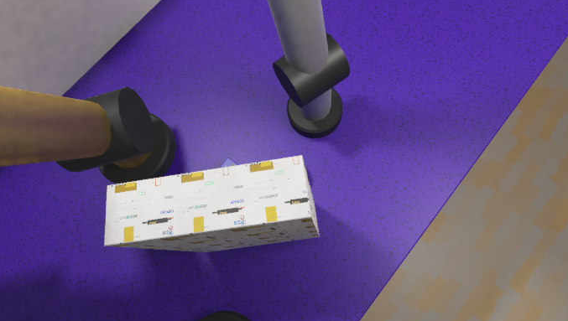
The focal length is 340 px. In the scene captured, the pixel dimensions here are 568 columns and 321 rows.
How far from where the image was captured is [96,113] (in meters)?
0.453

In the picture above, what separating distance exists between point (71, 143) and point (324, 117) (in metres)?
0.366

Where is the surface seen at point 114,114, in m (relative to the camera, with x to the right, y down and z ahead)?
(-0.237, -0.065, 0.474)

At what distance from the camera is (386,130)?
0.593 meters

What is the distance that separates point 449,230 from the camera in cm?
118.0

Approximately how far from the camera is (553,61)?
1295mm

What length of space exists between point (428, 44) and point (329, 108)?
241 millimetres

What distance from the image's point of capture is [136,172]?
23.29 inches

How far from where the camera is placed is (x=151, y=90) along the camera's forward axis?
67.5 cm

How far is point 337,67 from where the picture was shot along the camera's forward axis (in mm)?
444

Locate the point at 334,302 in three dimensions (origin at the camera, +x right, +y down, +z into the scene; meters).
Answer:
(0.076, 0.214, 0.530)

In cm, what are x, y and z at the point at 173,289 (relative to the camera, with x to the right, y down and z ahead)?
(-18.0, 20.9, 56.5)

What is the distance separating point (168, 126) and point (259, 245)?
0.913ft

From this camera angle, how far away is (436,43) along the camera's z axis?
0.627 meters

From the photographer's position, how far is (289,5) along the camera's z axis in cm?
33.6
